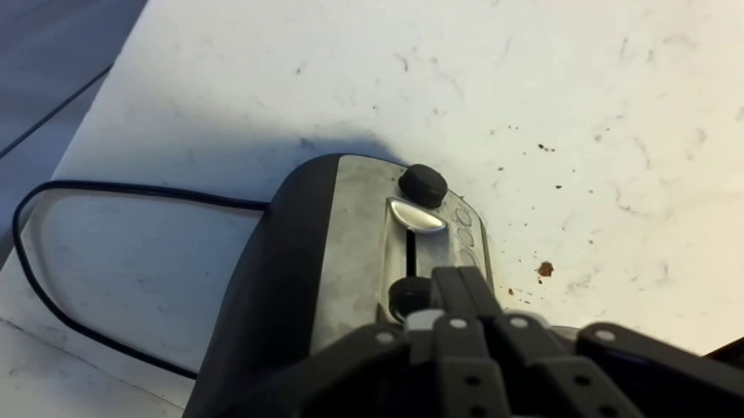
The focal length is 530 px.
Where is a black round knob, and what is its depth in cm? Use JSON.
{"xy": [422, 184], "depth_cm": 30.1}
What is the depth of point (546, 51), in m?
0.297
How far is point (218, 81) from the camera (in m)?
0.321
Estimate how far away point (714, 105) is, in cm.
31.0
